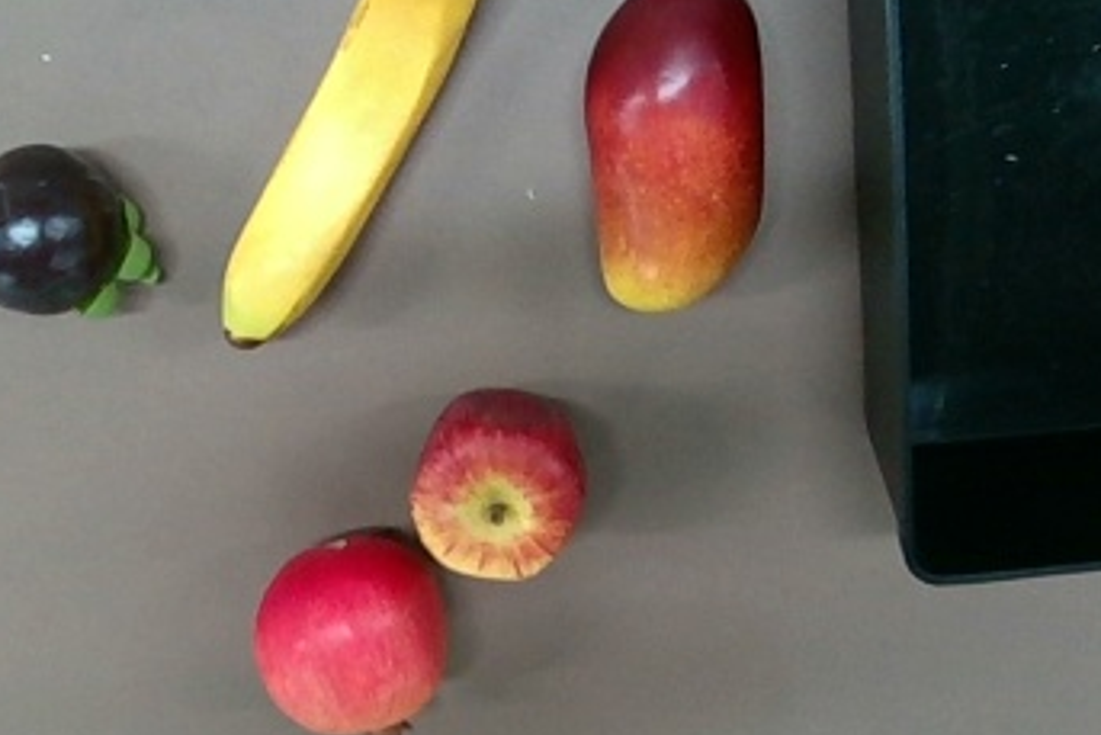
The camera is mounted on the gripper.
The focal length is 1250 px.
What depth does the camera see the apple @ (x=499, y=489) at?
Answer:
45.9cm
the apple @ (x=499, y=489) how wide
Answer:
6.3cm
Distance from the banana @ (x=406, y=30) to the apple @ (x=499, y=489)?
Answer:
16.7cm
